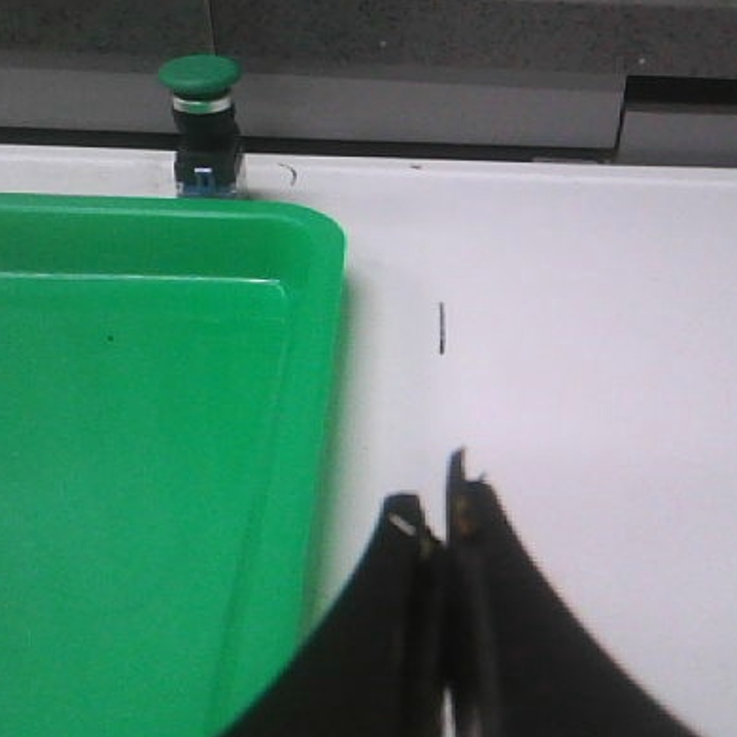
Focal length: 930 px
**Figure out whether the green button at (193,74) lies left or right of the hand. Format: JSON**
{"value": "left"}

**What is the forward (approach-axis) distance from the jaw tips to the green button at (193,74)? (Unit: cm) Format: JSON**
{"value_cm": 34.3}

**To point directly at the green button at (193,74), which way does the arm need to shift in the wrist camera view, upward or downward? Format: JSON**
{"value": "up"}

